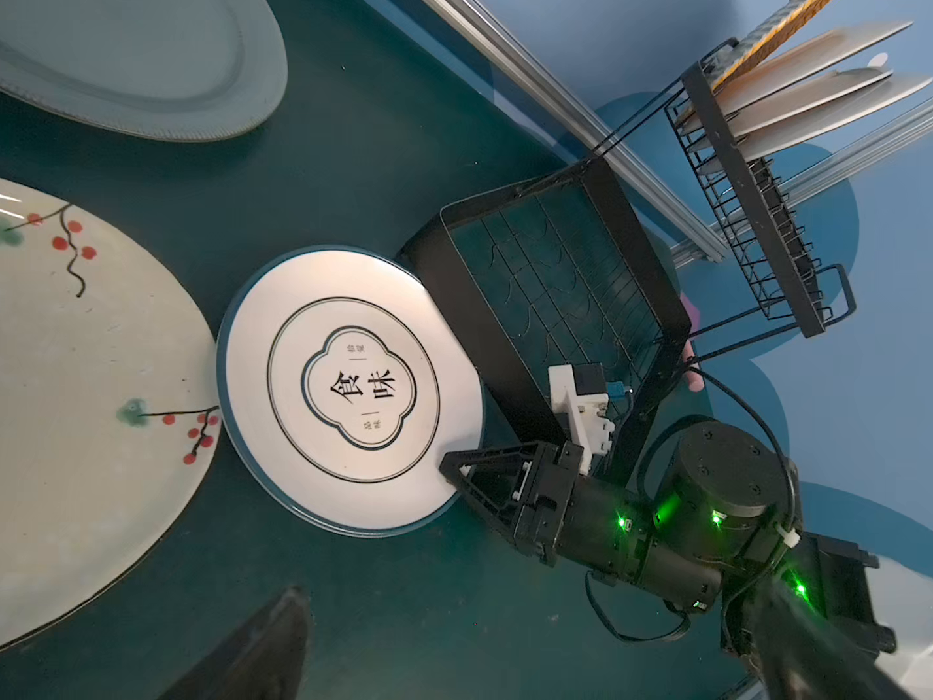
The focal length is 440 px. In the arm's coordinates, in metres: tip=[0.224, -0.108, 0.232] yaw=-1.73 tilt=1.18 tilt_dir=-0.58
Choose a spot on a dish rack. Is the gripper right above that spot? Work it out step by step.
Dish rack: pixel (476, 350)
Going straight down, the gripper lands at: (225, 623)
Error right in the image: about 0.124 m
Error up in the image: about 0.188 m
Image right, in the arm's axes = (cos(yaw), sin(yaw)) = (cos(-1.73), sin(-1.73)) = (-0.159, -0.987)
Image up, in the arm's axes = (-sin(yaw), cos(yaw)) = (0.987, -0.159)
Move = error right * image right + error up * image up = 0.124 * (-0.159, -0.987) + 0.188 * (0.987, -0.159) = (0.166, -0.152) m
Goal = tip + move = (0.224, -0.108) + (0.166, -0.152) = (0.390, -0.260) m
Distance to move = sqrt(0.166^2 + (-0.152)^2) = 0.225 m
Lined up (within 0.02 m)? 0.225 >= 0.02, so no
